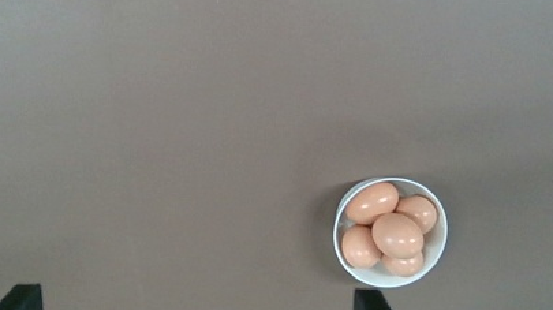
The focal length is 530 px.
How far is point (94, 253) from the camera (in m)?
0.587
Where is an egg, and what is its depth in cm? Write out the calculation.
Position in the image: (373, 201)
Edges: (347, 216), (397, 190)
Span in the image = sqrt((397 - 347)**2 + (216 - 190)**2) = 56 px
Actual span ~ 5.9 cm
Distance from the camera = focal length * actual span / span in the image = 530 * 5.9 / 56 = 55.8 cm
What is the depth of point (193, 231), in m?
0.586
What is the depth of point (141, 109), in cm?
56.5
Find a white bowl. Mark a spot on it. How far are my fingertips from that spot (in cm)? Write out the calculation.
Where the fingertips would meet: pixel (203, 299), depth ~ 16.4 cm
White bowl: pixel (376, 276), depth ~ 55.3 cm
Forward = object depth - fingertip depth = 55.3 - 16.4 = 38.9 cm
Right of the fingertips ~ 15.5 cm
Down from the fingertips ~ 11.8 cm
Straight-line distance = sqrt(forward**2 + right**2 + down**2) = sqrt(38.9**2 + 15.5**2 + 11.8**2) = 43.5 cm
